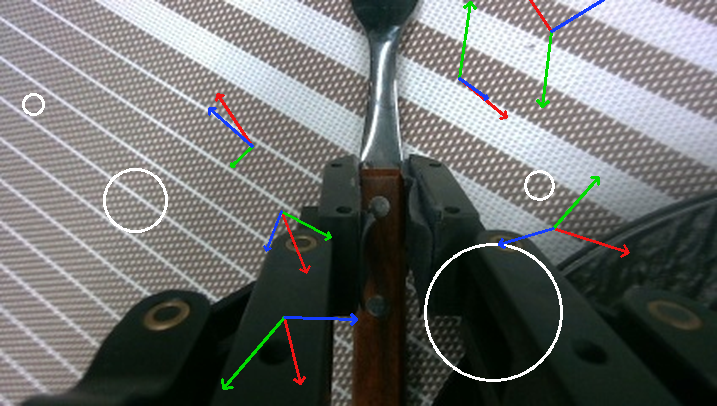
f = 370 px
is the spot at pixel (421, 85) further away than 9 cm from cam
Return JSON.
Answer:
{"estimate": true}
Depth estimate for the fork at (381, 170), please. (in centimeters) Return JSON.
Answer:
{"estimate_cm": 10.1}
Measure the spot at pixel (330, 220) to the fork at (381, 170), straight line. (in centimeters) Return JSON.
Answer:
{"estimate_cm": 2.9}
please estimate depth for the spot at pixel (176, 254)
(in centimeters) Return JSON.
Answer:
{"estimate_cm": 12.6}
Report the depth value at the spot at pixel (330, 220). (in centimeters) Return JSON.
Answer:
{"estimate_cm": 7.8}
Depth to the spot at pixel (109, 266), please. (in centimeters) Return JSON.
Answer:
{"estimate_cm": 13.0}
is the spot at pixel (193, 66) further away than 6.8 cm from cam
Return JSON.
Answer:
{"estimate": true}
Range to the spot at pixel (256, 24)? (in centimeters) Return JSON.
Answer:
{"estimate_cm": 12.5}
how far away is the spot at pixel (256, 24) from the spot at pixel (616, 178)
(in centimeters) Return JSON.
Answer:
{"estimate_cm": 12.2}
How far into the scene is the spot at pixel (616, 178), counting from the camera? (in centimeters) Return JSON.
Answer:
{"estimate_cm": 10.2}
